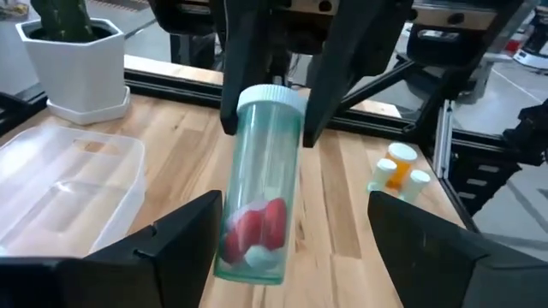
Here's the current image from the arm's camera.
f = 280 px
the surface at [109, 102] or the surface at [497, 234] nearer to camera The surface at [109, 102].
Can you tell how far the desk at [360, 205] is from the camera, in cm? 43.4 cm.
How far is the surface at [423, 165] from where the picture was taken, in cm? 55.2 cm.
